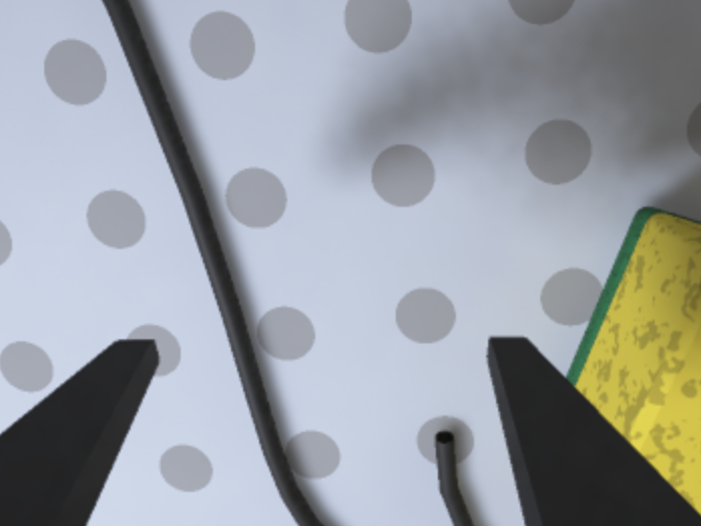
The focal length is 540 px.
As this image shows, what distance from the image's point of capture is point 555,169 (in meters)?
0.127

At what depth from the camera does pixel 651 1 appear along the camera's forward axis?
11.2 centimetres

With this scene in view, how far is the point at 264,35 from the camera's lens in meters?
0.125

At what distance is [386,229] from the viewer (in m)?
0.138

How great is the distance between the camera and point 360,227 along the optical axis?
0.138 m

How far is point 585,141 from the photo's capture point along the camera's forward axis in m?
0.124

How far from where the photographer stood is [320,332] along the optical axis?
0.491 feet
